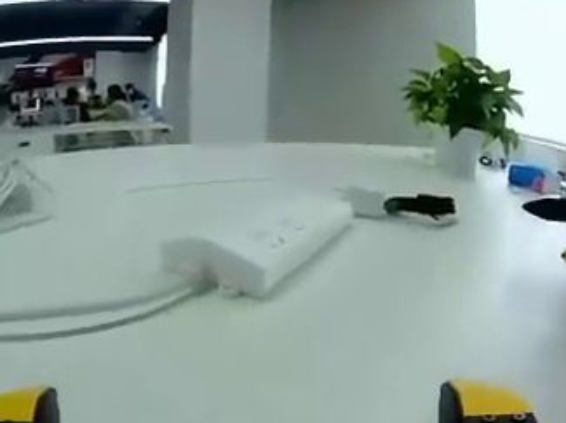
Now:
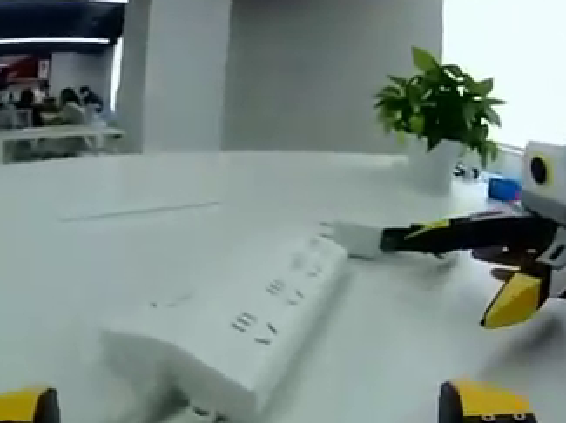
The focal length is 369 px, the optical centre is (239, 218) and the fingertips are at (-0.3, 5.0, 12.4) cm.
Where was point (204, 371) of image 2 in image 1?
[230, 257]
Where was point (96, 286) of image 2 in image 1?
[155, 227]
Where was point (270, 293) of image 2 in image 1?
[283, 223]
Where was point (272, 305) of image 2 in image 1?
[285, 229]
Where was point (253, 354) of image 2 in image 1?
[266, 251]
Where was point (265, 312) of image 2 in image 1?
[277, 231]
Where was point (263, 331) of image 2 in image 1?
[274, 241]
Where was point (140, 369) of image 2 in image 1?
[185, 263]
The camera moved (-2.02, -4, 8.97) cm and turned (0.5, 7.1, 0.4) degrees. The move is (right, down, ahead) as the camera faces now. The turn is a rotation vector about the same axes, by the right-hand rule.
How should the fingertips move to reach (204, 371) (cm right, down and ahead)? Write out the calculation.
Same point in image 1: (230, 257)
Lens distortion: too large to triangulate
Estimated depth ≈ 15.5 cm
Right of the camera ≈ -1.5 cm
Down from the camera ≈ 6.9 cm
From the fingertips = (right, down, depth) - fingertips = (-1.5, 6.9, 15.5) - (-0.3, 5.0, 12.4) = (-1.2, 1.9, 3.1) cm
If I closed now, would that point be between the fingertips? no
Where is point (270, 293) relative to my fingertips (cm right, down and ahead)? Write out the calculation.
Same point in image 1: (283, 223)
Lens distortion: small
Corrected for the turn = (283, 223) rotated by (-0.5, -7.1, -0.4) degrees = (237, 226)
Disparity in y = 226 - 293 = -67 px
Pixels from centre = 226 - 218 = 8 px
Depth = (focal length * move down - pixels from centre * move ahead) / disparity = (369 * (-4) - 8 * 8.97) / (-67) = (-1476 - 71.76) / (-67) = -1547.76 / (-67) = 23.1 cm
Right of the camera = (x - centre x) * depth / focal length = (270 - 239) * 23.1 / 369 = 1.9 cm
Down from the camera = (y - centre y) * depth / focal length = (293 - 218) * 23.1 / 369 = 4.7 cm
From the fingertips = (right, down, depth) - fingertips = (1.9, 4.7, 23.1) - (-0.3, 5.0, 12.4) = (2.2, -0.3, 10.7) cm
If I closed now, would that point be between the fingertips? no
